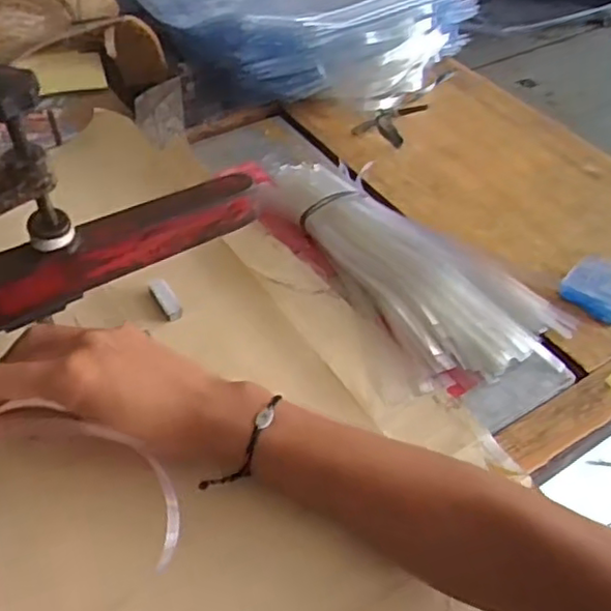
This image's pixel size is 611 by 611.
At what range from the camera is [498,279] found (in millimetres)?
504

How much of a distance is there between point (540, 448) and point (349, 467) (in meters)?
0.13

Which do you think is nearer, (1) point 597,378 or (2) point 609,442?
(1) point 597,378

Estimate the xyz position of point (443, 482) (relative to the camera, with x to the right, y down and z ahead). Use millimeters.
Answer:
(73, 93, 349)

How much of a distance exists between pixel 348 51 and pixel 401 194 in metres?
0.16

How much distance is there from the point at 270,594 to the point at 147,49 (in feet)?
1.70

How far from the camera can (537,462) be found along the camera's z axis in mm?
403

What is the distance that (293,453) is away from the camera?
36.9 centimetres

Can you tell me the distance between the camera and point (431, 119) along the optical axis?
0.68 meters

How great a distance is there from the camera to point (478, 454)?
1.339 feet

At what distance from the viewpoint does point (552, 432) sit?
42.1cm

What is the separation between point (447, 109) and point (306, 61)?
151 millimetres

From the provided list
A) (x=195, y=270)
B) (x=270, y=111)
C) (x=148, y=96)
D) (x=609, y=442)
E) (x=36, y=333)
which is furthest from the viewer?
(x=609, y=442)

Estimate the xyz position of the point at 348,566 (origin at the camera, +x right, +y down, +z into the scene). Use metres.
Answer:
(0.023, 0.141, 0.360)

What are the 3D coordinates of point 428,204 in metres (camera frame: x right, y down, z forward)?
(0.107, -0.088, 0.585)

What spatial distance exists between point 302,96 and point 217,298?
0.28 m

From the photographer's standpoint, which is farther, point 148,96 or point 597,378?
point 148,96

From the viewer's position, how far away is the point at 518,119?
68.0 cm

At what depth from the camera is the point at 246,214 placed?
0.46 metres

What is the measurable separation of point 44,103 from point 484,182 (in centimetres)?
44.1

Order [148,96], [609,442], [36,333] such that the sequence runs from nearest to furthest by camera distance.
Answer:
1. [36,333]
2. [148,96]
3. [609,442]

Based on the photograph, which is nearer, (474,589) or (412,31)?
(474,589)

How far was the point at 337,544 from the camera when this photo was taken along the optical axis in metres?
0.36
